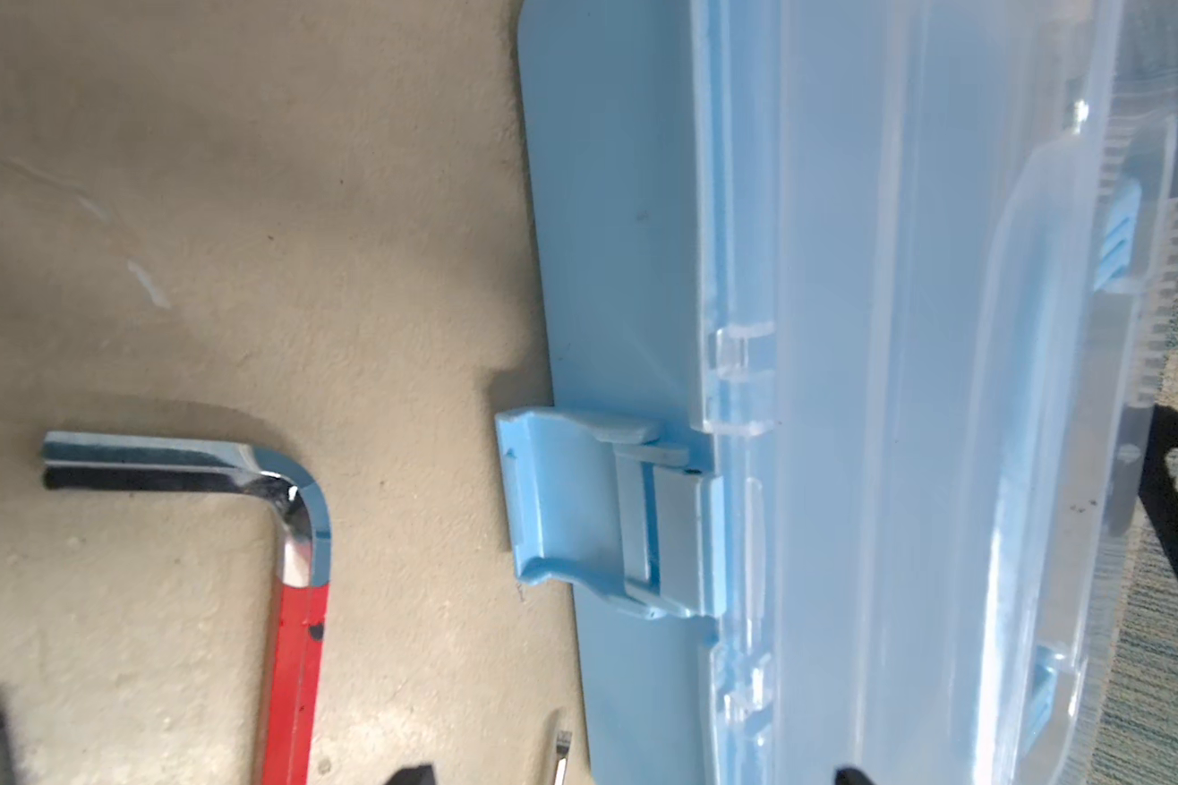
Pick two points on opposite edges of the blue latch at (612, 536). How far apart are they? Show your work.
True span ~ 4.3 cm
Endpoints: (608, 414), (615, 605)
Span in the image = sqrt((615 - 608)**2 + (605 - 414)**2) = 191 px
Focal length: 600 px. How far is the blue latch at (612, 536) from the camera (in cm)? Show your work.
Distance from the camera = focal length * true span / span in the image = 600 * 4.3 / 191 = 13.5 cm
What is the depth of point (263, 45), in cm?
12.2
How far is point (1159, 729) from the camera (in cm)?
53.2
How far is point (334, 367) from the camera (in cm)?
14.2
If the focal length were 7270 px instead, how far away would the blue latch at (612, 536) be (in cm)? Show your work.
Distance from the camera = focal length * true span / span in the image = 7270 * 4.3 / 191 = 163.7 cm
